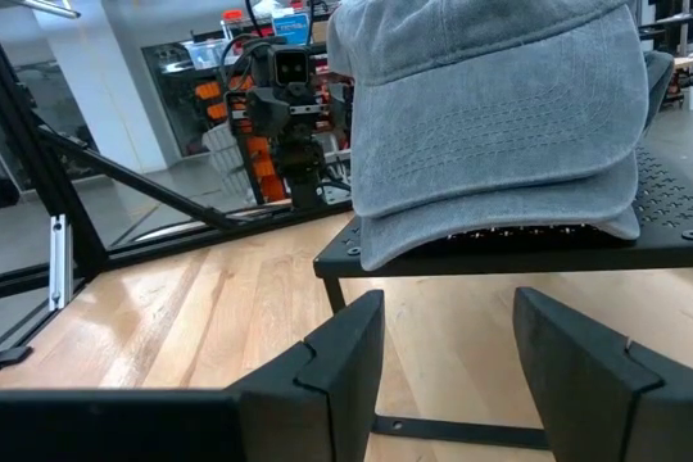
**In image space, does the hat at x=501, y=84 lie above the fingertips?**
Yes.

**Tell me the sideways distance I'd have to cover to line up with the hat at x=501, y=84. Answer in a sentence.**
To line the gripper up with the hat at x=501, y=84, it needs to move 3.1 centimetres to the right.

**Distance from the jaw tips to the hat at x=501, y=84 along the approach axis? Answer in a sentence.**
Projected onto the approach axis, the distance from the fingertips to the hat at x=501, y=84 comes to 9.7 centimetres.

